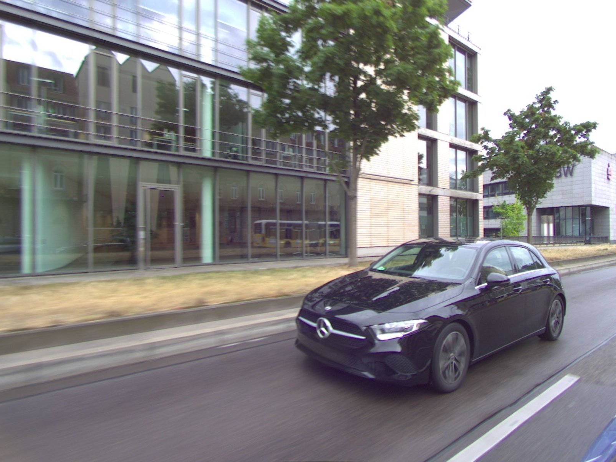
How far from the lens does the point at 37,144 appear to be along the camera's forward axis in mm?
12028

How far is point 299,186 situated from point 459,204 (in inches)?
659

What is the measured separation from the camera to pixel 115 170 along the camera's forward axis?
14616 mm

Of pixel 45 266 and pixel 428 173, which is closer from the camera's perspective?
pixel 45 266

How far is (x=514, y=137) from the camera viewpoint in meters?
20.2

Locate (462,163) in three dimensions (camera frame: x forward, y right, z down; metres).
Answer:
(28.45, 11.71, -4.96)

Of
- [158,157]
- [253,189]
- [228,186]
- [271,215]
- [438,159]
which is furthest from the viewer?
[271,215]

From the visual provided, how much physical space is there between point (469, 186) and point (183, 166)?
2172 cm

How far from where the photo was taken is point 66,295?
619 centimetres

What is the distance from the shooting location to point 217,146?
15790 mm

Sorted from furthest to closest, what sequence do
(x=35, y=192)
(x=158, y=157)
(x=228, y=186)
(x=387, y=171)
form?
(x=387, y=171), (x=228, y=186), (x=158, y=157), (x=35, y=192)

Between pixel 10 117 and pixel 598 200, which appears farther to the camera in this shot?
pixel 598 200

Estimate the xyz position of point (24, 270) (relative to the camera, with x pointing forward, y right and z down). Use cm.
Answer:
(1205, -868, 118)

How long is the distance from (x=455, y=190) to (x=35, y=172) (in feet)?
77.3

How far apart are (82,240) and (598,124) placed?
89.5 feet

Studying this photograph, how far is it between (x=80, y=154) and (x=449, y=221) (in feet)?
71.3

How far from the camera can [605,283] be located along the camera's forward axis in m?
10.4

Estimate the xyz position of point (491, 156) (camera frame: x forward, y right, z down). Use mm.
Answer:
(23308, 11369, -4473)

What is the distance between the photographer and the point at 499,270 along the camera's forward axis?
4712mm

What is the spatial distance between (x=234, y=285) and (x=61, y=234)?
10.6m

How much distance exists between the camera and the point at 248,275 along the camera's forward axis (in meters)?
9.69

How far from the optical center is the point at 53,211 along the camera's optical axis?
40.7ft

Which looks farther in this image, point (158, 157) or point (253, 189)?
point (253, 189)
